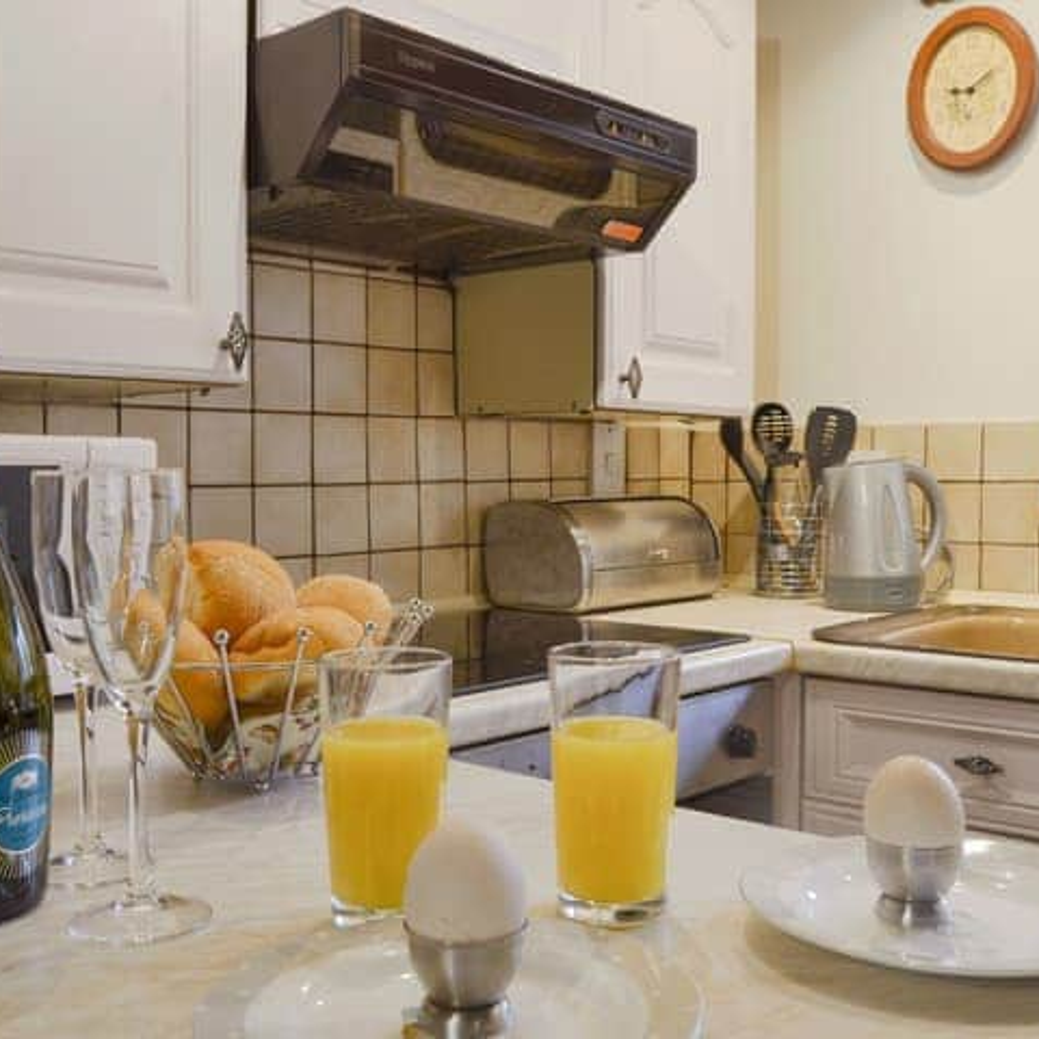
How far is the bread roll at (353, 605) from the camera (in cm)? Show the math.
Endpoints: (300, 586), (391, 626)
Real size ≈ 8.0 cm
Size in the image = sqrt((391 - 300)^2 + (626 - 586)^2) = 99 px
Focal length ≈ 1240 px
Depth = focal length * real size / size in the image = 1240 * 8.0 / 99 = 100.2 cm
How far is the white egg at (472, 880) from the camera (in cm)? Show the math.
Endpoints: (405, 884), (525, 884)
Real size ≈ 4.9 cm
Size in the image = 525 - 405 = 120 px
Depth = focal length * real size / size in the image = 1240 * 4.9 / 120 = 50.6 cm
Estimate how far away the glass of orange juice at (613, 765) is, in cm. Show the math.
Endpoints: (613, 640), (613, 924)
Real size ≈ 15.3 cm
Size in the image = 924 - 640 = 284 px
Depth = focal length * real size / size in the image = 1240 * 15.3 / 284 = 66.8 cm
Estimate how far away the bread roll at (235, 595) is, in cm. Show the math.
Endpoints: (188, 589), (295, 589)
Real size ≈ 7.9 cm
Size in the image = 295 - 188 = 107 px
Depth = focal length * real size / size in the image = 1240 * 7.9 / 107 = 91.6 cm
